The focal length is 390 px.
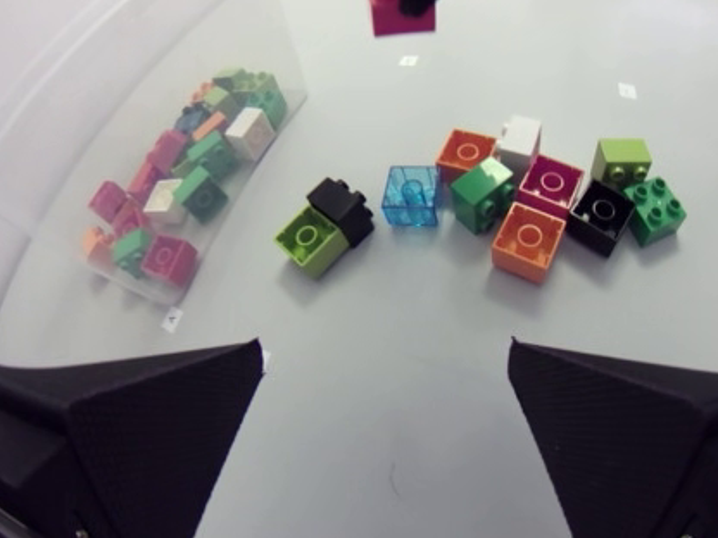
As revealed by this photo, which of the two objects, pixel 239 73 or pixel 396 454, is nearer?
pixel 396 454

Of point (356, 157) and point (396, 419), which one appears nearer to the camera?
point (396, 419)

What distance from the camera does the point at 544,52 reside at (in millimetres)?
279

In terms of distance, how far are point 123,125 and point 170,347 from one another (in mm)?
154

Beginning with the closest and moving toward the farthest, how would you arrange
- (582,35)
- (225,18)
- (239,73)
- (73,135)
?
(73,135), (225,18), (239,73), (582,35)

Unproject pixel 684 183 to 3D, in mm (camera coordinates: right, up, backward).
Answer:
(217, 55, -191)

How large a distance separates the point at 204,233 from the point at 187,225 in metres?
0.020

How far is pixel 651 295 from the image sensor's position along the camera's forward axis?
17.3 centimetres

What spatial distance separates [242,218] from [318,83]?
154 mm

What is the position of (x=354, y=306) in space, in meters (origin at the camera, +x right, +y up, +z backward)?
(-0.003, -0.022, -0.226)

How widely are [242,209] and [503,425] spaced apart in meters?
0.233

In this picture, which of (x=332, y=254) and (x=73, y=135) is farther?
(x=332, y=254)

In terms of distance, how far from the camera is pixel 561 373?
8.3 cm

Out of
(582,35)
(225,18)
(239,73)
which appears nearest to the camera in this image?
(225,18)

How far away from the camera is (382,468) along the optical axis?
0.181 m

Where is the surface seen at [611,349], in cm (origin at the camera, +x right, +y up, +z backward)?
(13.0, -4.4, -17.0)

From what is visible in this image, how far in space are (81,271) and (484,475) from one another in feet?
1.295

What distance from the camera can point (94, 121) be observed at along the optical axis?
0.527ft

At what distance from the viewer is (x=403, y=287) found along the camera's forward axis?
8.76 inches

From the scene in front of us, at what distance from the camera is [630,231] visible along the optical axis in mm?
192

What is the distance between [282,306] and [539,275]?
0.152 m

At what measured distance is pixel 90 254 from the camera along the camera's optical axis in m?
0.188

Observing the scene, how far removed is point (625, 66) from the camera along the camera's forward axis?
0.248 m
